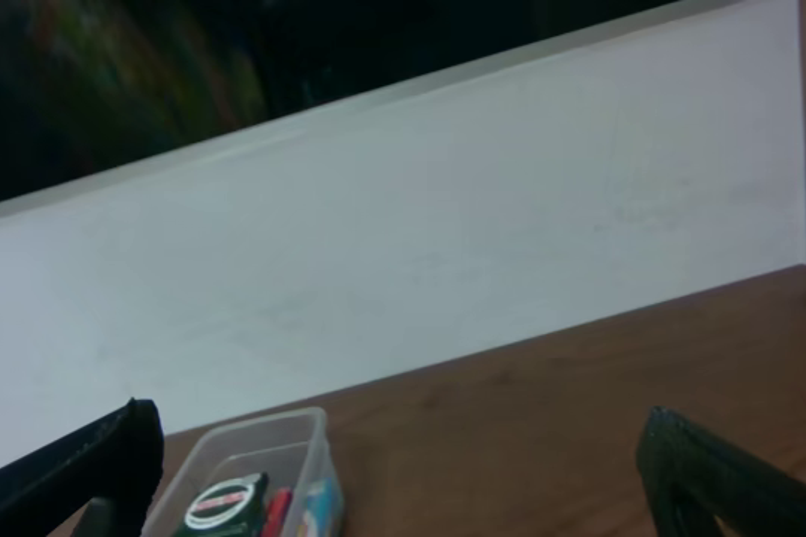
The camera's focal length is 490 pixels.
In the tool frame, what's the up-or-down component of the offset to the container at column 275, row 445 from the tool axis? [cm] Down: 28.0 centimeters.
For alignment with the container, what lateral step should the arm take? [cm] Left: 12.1 centimeters.
how far till the fingertips are even with the container
[cm] Roughly 28.1 centimeters.
